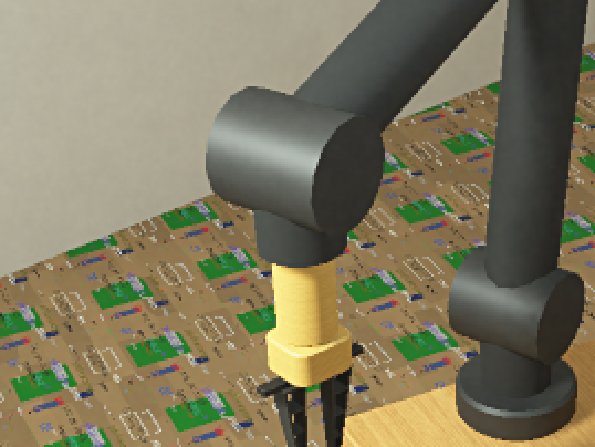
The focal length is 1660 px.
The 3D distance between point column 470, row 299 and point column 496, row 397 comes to 0.1m.
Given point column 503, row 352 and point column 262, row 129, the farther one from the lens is point column 503, row 352.
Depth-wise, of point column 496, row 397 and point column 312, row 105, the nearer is point column 312, row 105.
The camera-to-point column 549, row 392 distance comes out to 1.6m.
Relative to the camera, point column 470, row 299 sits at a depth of 1.5m.
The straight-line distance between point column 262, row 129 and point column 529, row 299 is 0.4m.
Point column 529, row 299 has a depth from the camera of 1.5m.
